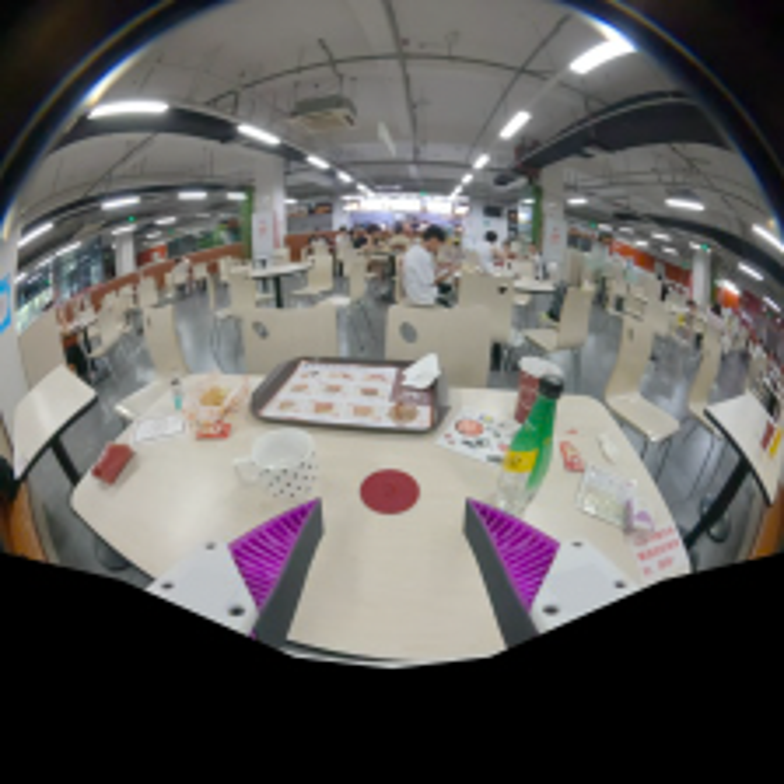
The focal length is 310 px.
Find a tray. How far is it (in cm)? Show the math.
Pixel: (344, 393)
Edge pixels: (257, 389), (439, 399)
Apparent span = sqrt((439 - 257)^2 + (399 - 389)^2) = 182 px
Physical span: about 40.5 cm
Depth = focal length * physical span / apparent span = 310 * 40.5 / 182 = 69.0 cm
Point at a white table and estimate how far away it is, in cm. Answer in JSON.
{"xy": [351, 561], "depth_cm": 33.2}
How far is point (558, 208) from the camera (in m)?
4.719
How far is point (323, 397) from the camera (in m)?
0.656
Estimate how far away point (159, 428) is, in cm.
52.5
